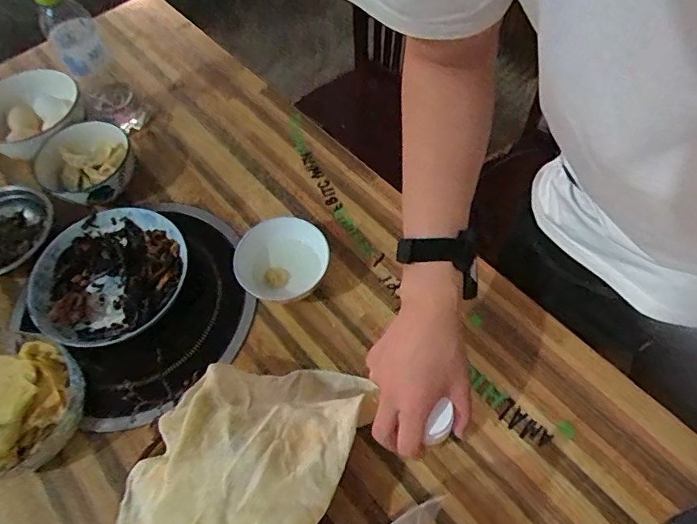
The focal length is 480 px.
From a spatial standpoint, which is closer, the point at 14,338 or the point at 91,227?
the point at 14,338

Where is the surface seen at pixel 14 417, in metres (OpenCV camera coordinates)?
(-0.354, 0.164, 0.509)

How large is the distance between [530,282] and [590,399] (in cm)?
15.4

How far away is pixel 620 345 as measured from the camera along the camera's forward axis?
1.937ft

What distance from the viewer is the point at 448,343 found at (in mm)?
424

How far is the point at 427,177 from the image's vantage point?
428 millimetres

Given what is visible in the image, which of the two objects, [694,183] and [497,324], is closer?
[694,183]

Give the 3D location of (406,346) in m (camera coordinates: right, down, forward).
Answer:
(0.052, 0.077, 0.434)

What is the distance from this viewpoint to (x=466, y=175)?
0.437 meters

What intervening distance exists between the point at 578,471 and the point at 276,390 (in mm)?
329

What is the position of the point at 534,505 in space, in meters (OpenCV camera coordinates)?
(0.188, 0.245, 0.482)

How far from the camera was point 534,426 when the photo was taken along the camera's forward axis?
0.522 metres

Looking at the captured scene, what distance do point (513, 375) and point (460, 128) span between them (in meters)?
0.292

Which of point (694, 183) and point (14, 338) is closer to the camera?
point (694, 183)

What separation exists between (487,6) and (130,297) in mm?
519

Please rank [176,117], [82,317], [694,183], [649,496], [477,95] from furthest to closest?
[176,117]
[82,317]
[649,496]
[477,95]
[694,183]

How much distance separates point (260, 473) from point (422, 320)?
193mm

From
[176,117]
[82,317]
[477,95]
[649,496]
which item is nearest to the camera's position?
[477,95]

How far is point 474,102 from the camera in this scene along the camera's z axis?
0.420 metres

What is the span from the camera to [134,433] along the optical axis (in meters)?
0.545

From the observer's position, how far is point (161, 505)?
0.401 metres

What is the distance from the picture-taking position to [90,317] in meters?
0.606

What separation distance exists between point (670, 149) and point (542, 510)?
378mm
